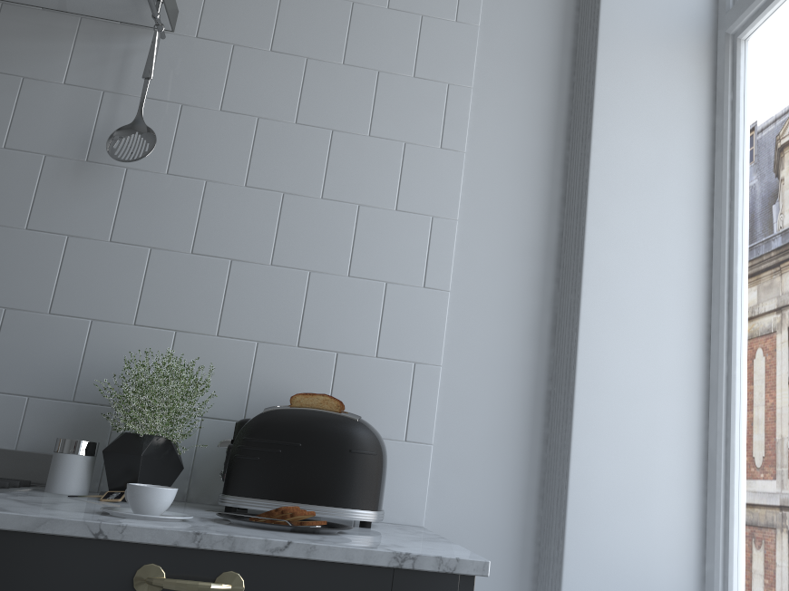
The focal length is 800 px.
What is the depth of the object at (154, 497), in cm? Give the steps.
Opposite edges: (125, 493), (174, 497)
Actual size ~ 7.0 cm
Size in pixels = sqrt((174 - 125)**2 + (497 - 493)**2) = 49 px
Distance from the camera = focal length * actual size / size in pixels = 800 * 7.0 / 49 = 114.3 cm
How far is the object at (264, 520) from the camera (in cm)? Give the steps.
Opposite edges: (217, 516), (326, 525)
Actual size ~ 16.1 cm
Size in pixels = sqrt((326 - 217)**2 + (525 - 516)**2) = 109 px
Distance from the camera = focal length * actual size / size in pixels = 800 * 16.1 / 109 = 118.2 cm
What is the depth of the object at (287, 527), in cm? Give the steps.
Opposite edges: (220, 518), (350, 530)
Actual size ~ 19.9 cm
Size in pixels = sqrt((350 - 220)**2 + (530 - 518)**2) = 131 px
Distance from the camera = focal length * actual size / size in pixels = 800 * 19.9 / 131 = 121.5 cm
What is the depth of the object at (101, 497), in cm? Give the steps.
Opposite edges: (69, 496), (125, 496)
Actual size ~ 9.5 cm
Size in pixels = 125 - 69 = 56 px
Distance from the camera = focal length * actual size / size in pixels = 800 * 9.5 / 56 = 135.7 cm
